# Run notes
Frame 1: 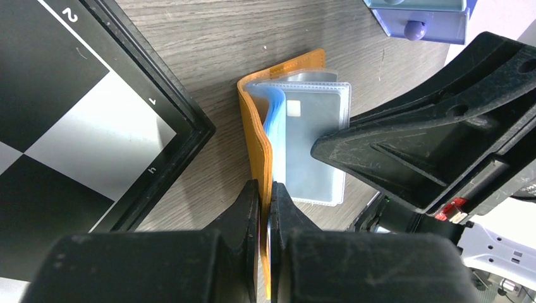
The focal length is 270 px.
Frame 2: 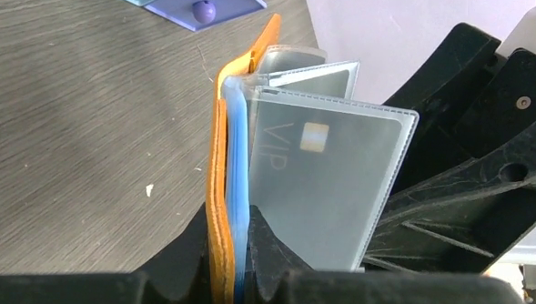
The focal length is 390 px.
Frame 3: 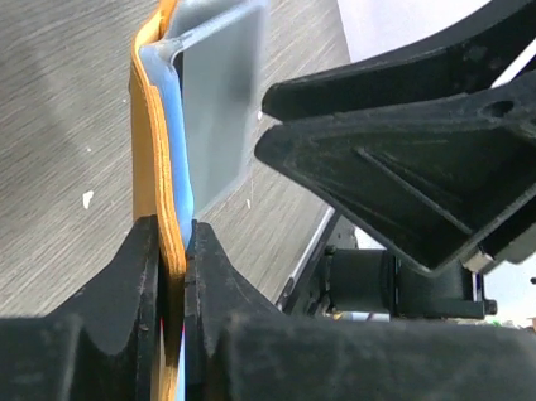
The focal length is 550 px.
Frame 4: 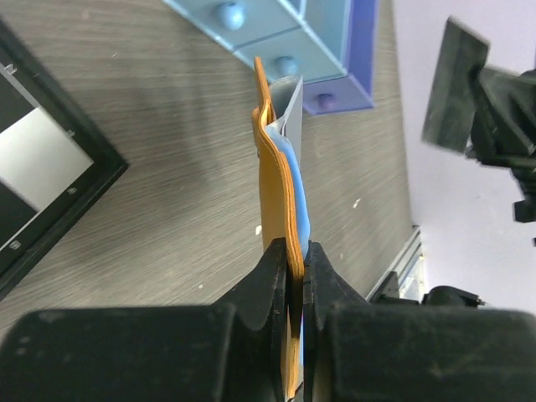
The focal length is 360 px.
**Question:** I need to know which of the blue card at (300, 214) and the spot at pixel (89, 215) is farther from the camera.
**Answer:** the spot at pixel (89, 215)

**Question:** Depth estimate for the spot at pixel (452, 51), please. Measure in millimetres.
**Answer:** 245mm

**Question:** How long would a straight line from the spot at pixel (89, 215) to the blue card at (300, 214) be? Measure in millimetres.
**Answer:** 145mm

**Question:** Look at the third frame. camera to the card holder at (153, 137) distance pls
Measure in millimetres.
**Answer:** 126mm

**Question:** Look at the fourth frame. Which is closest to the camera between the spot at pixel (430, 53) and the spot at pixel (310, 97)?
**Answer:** the spot at pixel (310, 97)

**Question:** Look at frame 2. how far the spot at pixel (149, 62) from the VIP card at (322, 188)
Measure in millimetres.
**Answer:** 219mm

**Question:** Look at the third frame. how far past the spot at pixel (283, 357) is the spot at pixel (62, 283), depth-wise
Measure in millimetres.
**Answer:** 236mm

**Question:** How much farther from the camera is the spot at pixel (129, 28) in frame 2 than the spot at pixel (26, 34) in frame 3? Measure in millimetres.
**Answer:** 43mm

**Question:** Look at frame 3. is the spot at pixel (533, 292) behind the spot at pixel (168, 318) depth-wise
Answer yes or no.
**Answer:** yes

